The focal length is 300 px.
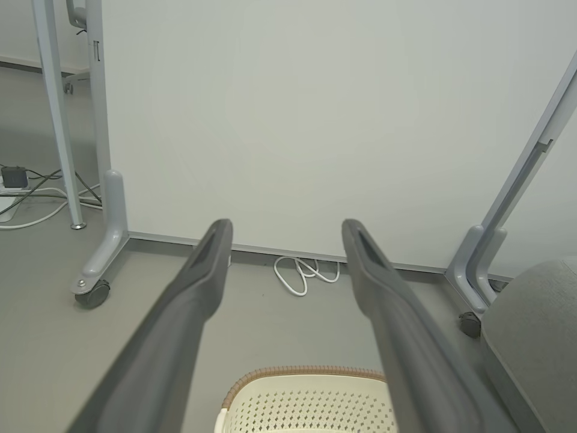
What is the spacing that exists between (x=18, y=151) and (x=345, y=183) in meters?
1.40

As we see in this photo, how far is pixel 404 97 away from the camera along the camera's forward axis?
0.61 m

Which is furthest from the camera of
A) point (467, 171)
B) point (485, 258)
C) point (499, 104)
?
point (485, 258)

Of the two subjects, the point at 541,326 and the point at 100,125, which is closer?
the point at 541,326

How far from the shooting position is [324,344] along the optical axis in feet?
2.21

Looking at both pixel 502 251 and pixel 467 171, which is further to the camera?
pixel 502 251

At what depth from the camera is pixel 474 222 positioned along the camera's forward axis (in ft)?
2.60

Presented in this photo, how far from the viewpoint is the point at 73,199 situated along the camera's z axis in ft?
2.72

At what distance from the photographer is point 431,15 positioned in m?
0.53

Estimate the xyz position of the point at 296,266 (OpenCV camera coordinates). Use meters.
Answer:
(0.026, 0.149, 0.882)

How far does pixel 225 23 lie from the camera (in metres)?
0.53

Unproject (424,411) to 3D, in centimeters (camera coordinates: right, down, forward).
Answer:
(2.4, 3.4, 5.1)

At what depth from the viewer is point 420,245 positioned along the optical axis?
82.5 cm

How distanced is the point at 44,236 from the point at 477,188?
3.818 feet

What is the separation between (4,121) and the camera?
57.20 inches

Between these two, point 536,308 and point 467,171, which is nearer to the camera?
point 536,308

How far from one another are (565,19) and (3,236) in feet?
4.66

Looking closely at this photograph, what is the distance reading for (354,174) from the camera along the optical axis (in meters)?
0.70

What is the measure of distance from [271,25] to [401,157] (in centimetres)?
39.9

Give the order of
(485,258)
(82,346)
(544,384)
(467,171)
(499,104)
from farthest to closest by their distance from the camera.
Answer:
1. (485,258)
2. (467,171)
3. (499,104)
4. (82,346)
5. (544,384)

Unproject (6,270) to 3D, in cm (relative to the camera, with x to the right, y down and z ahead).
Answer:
(-66.2, 12.7, 68.2)

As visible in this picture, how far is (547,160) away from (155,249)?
41.92 inches

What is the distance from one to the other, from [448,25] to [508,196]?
0.47 meters
